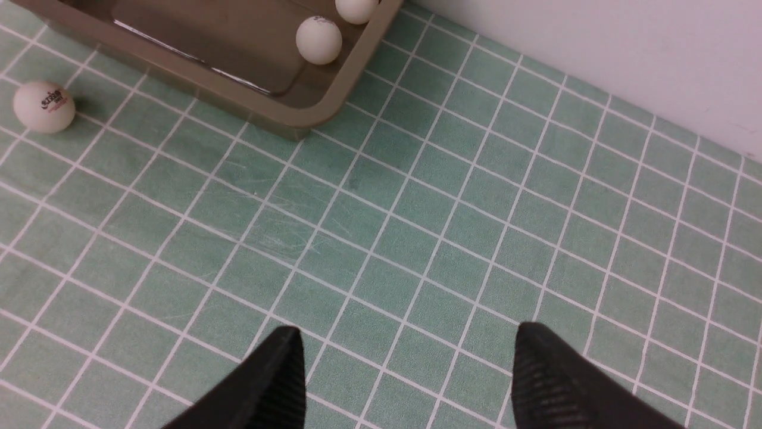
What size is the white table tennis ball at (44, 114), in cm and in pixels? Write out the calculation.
Physical span ~ 3.8 cm
Edges: (44, 81), (44, 133)
Apparent span = 133 - 81 = 52 px
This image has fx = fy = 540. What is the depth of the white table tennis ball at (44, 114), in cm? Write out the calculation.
Depth = focal length * physical span / apparent span = 540 * 3.8 / 52 = 39.5 cm
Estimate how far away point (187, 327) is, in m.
0.40
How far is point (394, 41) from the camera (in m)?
0.51
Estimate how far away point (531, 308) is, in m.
0.44
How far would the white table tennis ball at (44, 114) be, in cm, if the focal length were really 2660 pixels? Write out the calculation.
Depth = focal length * physical span / apparent span = 2660 * 3.8 / 52 = 194.4 cm
